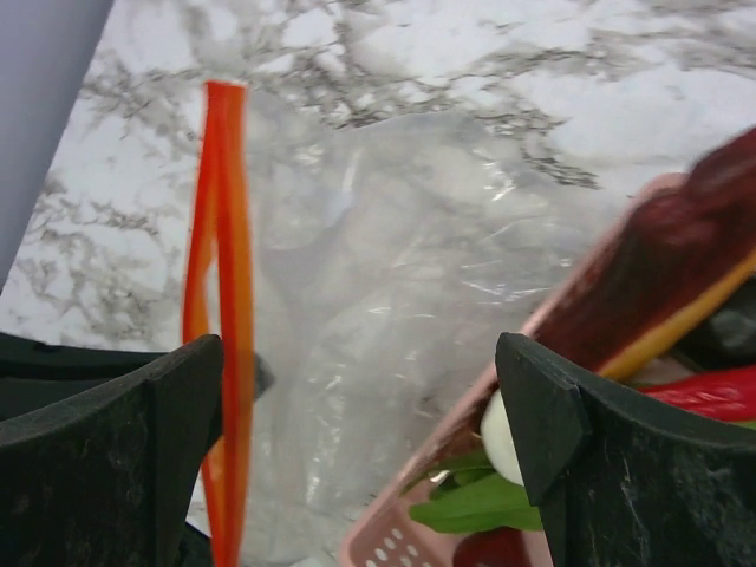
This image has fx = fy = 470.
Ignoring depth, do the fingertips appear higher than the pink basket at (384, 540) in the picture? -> yes
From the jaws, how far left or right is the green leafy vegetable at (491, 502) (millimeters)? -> right by 72 mm
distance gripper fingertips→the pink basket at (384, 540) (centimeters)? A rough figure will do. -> 21 cm
